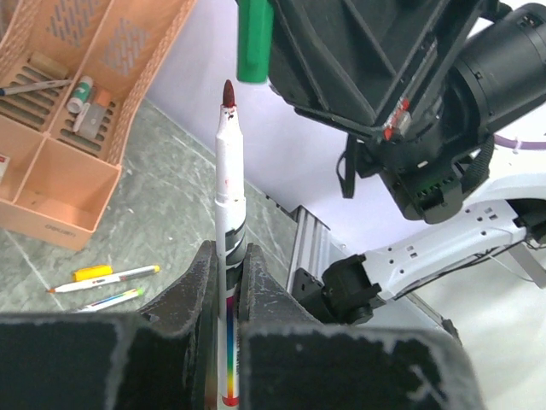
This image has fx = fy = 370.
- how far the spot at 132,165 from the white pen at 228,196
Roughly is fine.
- around 50 centimeters
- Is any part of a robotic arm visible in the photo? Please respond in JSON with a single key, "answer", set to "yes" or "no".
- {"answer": "yes"}
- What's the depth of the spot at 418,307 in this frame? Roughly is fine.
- around 96 centimeters
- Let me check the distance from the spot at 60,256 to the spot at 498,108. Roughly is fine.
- around 43 centimeters
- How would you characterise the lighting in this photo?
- Bright and fairly even.
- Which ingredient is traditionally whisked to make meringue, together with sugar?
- Egg whites.
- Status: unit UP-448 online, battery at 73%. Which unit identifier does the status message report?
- UP-448
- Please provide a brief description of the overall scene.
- A dark gripper holds a slender, mostly white pen-like item with a dark reddish-brown tip above a grey, marbled surface. An orange plastic organiser containing several small items stands to the left, with a few pens or markers lying near it. Black and white robotic equipment occupies the right side, in front of a pale wall.
